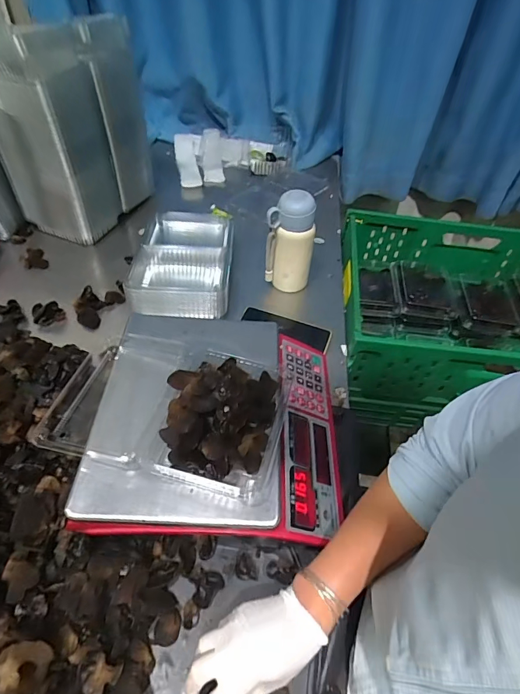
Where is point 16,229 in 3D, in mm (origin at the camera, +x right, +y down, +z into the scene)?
(-531, -256, 881)

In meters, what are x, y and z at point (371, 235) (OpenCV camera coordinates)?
(0.267, -0.267, 0.968)

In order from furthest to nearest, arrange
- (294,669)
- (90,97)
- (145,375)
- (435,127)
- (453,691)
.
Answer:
(435,127) > (90,97) > (145,375) > (294,669) > (453,691)

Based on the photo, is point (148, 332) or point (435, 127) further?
point (435, 127)

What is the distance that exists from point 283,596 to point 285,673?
0.059 m

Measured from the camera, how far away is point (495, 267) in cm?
97.5

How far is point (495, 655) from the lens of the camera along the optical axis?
0.657 feet

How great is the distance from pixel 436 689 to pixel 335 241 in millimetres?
855

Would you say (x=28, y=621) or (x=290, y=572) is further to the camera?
(x=290, y=572)

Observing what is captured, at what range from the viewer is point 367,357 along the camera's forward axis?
0.716 meters

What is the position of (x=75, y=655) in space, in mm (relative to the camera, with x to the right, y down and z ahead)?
(-179, 300, 393)

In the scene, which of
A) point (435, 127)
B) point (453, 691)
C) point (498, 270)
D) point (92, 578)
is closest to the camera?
point (453, 691)

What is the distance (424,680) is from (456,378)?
58.1 cm

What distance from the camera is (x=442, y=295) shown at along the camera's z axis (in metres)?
0.941

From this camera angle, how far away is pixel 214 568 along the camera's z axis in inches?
18.81

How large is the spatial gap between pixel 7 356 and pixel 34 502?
0.288 meters

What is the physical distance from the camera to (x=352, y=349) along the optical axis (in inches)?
27.33

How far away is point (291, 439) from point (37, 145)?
2.317ft

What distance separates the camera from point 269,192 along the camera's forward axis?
1060mm

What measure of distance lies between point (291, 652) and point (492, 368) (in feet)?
1.813

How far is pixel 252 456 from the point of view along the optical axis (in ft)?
1.446

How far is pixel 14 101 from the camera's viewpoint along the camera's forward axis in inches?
26.98
